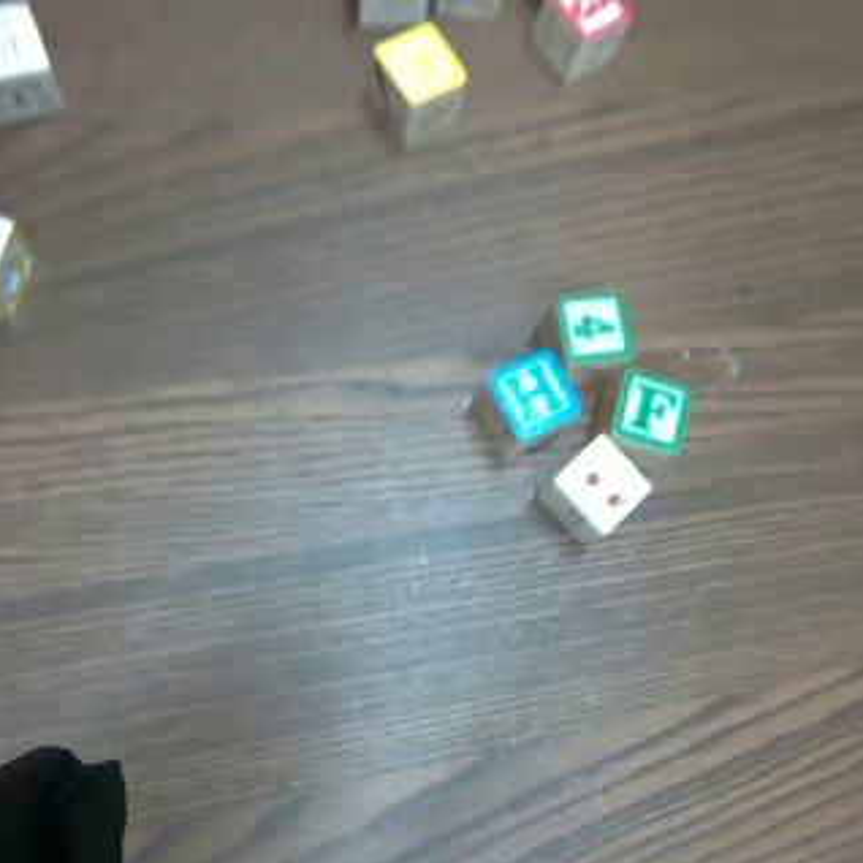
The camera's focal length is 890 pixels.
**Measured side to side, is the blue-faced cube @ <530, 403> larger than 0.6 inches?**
Yes

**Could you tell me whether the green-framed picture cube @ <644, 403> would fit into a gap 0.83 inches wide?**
No

